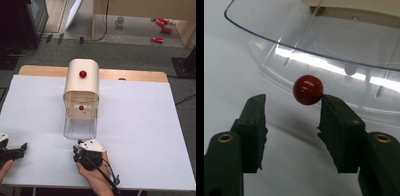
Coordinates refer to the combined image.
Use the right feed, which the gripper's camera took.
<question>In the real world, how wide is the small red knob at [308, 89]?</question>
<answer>About 17 mm.</answer>
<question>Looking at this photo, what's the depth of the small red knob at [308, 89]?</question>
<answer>About 99 mm.</answer>
